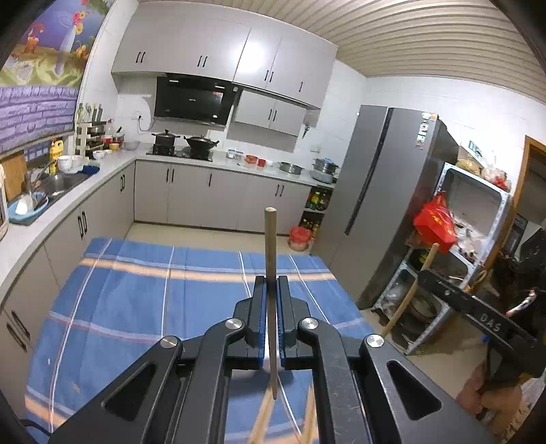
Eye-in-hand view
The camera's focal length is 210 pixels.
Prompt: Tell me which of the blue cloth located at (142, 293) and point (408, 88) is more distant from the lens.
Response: point (408, 88)

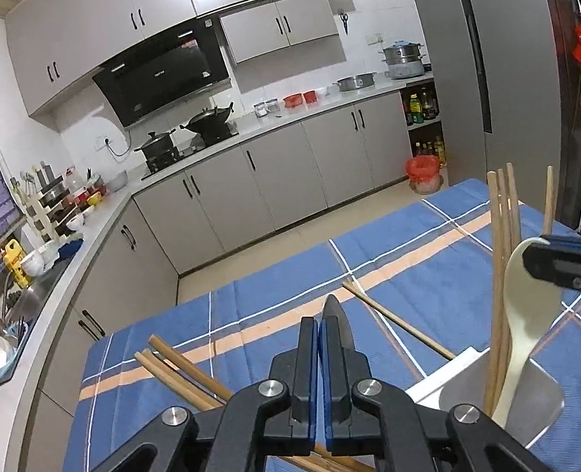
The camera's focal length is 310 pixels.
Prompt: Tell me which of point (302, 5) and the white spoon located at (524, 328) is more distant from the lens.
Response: point (302, 5)

